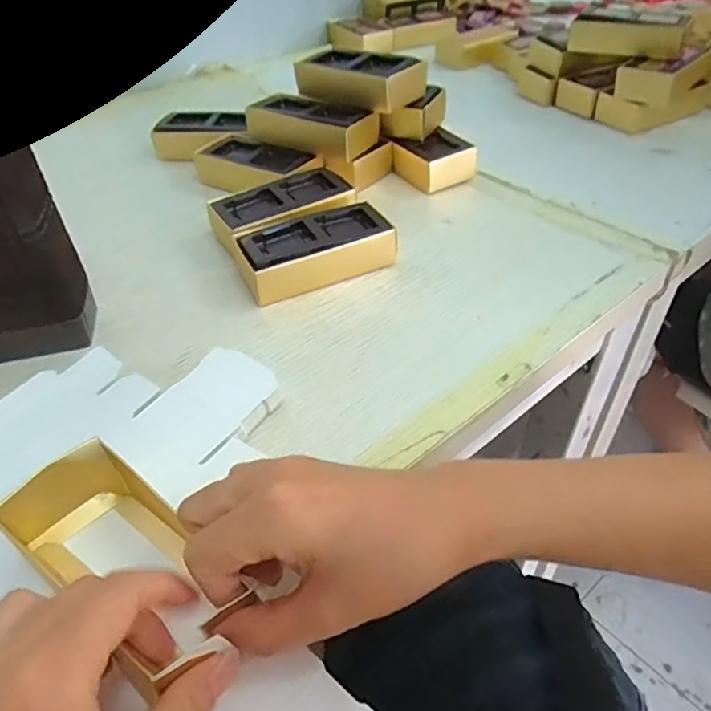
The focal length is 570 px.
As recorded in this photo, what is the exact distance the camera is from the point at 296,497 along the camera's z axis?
0.667ft

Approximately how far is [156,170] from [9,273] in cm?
31.3

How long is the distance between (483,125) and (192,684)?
0.681 m

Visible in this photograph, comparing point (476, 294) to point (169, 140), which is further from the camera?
point (169, 140)

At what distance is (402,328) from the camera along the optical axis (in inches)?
15.37

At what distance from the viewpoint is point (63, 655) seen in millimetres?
168

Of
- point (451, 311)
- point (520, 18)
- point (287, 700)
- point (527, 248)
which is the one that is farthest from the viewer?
point (520, 18)

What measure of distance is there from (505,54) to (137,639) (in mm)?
817

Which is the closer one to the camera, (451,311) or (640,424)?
(451,311)

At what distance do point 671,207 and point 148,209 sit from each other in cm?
51.6

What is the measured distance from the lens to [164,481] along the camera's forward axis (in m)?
0.292

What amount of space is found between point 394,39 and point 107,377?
724 millimetres

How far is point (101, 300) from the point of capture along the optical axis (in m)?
0.438

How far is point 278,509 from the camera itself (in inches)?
7.89

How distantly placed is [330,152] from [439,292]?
195mm

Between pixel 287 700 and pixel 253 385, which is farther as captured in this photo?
pixel 253 385

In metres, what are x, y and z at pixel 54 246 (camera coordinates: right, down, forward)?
(-0.188, -0.068, 0.358)

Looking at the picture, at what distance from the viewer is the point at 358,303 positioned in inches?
16.31

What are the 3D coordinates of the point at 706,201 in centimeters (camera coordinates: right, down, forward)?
(33.3, -14.6, 54.1)

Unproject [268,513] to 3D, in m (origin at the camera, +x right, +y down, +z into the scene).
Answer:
(-0.030, 0.055, 0.199)

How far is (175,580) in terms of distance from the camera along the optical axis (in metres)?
0.212

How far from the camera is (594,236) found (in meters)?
0.473

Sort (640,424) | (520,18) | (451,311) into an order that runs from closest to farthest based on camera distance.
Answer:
(451,311) → (640,424) → (520,18)
